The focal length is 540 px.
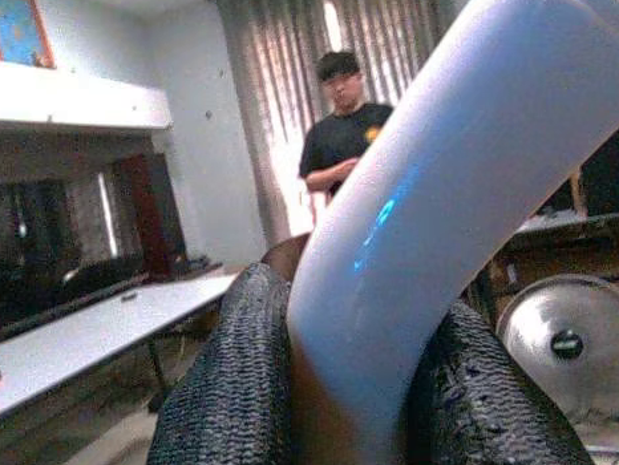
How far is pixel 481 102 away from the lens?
0.219 feet

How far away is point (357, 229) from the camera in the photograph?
71 mm

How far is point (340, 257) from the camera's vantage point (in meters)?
0.07

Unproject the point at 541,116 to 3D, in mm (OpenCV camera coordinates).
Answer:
(28, -14, 67)

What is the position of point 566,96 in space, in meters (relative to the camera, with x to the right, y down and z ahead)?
(0.031, -0.017, 0.067)

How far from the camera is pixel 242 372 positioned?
2.54 inches

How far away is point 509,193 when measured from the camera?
7.0 cm

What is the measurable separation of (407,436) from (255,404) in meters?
0.03

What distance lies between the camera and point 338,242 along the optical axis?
0.238 ft

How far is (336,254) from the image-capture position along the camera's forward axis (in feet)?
0.24

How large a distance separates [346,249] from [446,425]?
0.03m

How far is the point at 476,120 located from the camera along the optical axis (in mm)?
67

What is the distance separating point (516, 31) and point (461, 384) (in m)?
0.04

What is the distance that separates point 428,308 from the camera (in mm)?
69

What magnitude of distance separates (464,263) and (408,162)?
1.5cm

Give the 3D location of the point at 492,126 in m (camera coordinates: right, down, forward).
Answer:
(0.022, -0.013, 0.067)

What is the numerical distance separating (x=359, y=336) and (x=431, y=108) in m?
0.03
